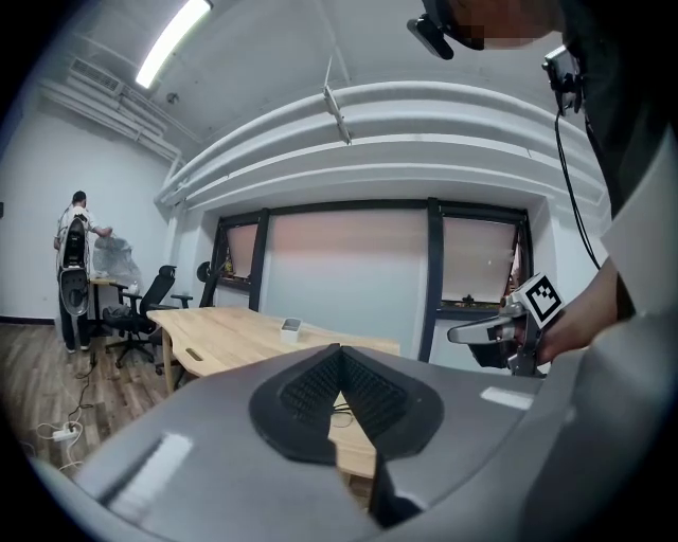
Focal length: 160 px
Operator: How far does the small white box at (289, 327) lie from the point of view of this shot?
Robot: 82.6cm
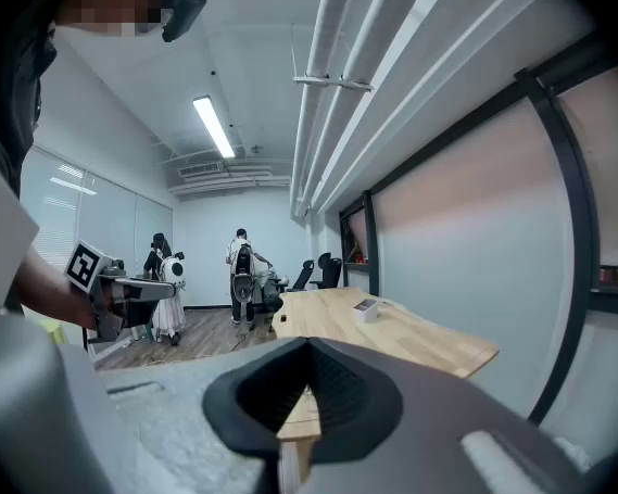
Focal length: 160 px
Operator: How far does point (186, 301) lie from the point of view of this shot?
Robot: 320.8cm
